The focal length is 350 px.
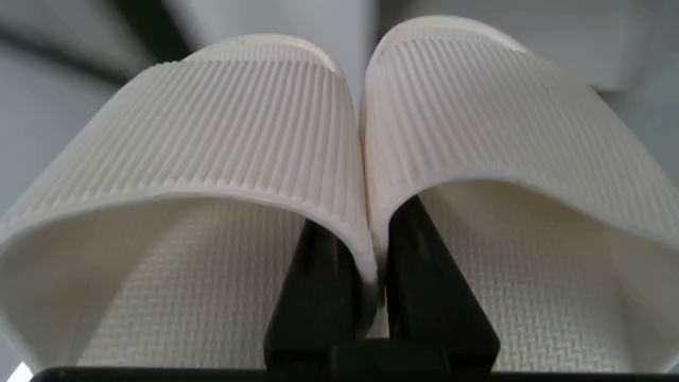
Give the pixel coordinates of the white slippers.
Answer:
[255, 127]

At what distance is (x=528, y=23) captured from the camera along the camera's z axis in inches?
15.20
